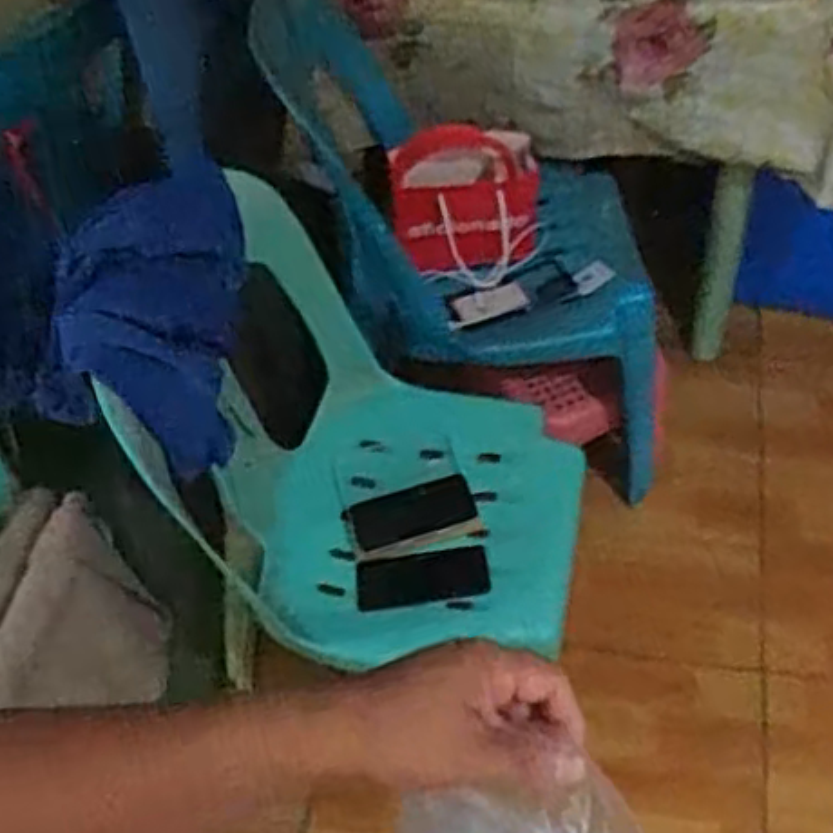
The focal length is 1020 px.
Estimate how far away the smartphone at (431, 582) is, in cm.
118.2
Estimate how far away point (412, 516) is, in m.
1.21
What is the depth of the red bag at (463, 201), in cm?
131.6
